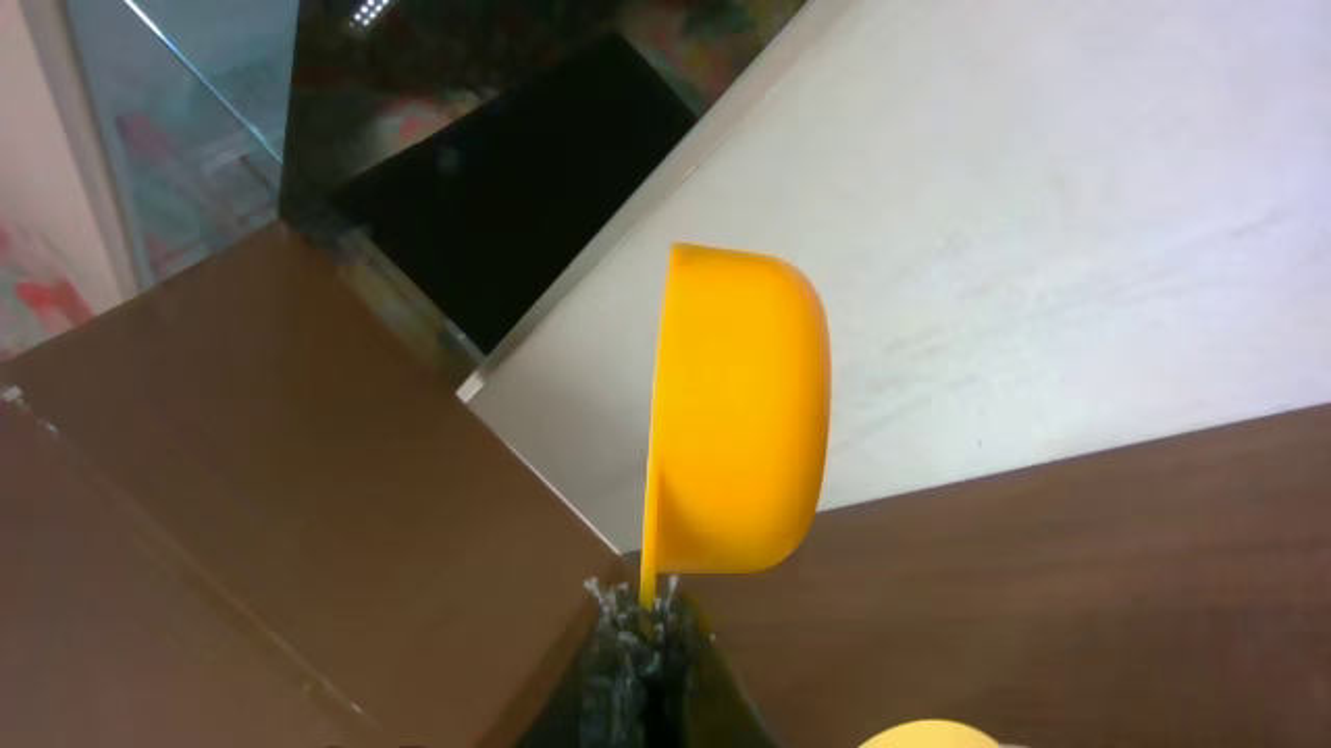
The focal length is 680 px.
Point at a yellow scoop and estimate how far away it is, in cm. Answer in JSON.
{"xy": [741, 393], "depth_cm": 10.4}
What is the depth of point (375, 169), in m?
1.060
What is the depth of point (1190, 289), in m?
0.402
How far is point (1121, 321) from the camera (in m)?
0.437
